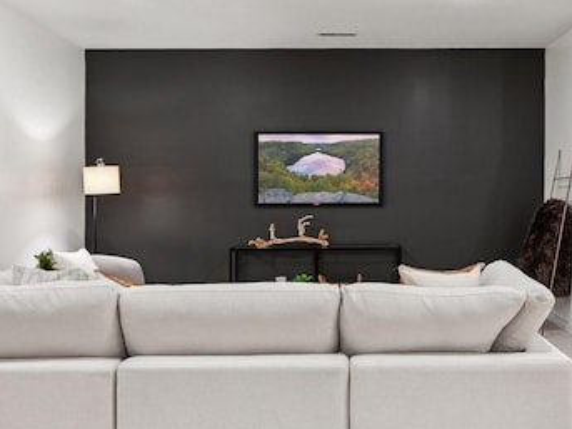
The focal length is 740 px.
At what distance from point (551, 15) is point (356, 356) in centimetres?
403

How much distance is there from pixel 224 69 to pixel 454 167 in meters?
2.45

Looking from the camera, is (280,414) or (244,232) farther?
(244,232)

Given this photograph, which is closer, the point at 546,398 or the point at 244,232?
the point at 546,398

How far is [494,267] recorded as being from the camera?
11.1ft

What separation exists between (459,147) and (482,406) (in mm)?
4823

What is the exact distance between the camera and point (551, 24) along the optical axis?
235 inches

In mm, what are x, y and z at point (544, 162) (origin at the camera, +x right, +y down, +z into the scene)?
(2527, -505, 7105)

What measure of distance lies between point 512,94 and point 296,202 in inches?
93.5

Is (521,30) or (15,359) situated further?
(521,30)

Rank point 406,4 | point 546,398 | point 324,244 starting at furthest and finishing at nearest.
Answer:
point 324,244 → point 406,4 → point 546,398

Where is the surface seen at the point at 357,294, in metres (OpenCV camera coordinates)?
(0.26, 0.29, 2.69)

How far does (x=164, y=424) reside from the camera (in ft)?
8.69

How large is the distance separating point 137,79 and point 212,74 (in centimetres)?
73

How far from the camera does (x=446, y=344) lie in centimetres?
272

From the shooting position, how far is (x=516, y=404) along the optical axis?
2.63 meters

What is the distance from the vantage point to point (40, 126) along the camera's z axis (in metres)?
6.13

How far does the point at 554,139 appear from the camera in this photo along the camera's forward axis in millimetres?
6787

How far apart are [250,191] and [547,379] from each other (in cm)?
486

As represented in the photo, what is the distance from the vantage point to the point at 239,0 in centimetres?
533

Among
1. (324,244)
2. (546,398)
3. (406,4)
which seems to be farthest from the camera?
(324,244)

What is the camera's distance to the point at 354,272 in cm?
716

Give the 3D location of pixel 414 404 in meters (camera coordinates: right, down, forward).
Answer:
(0.46, 0.68, 2.64)
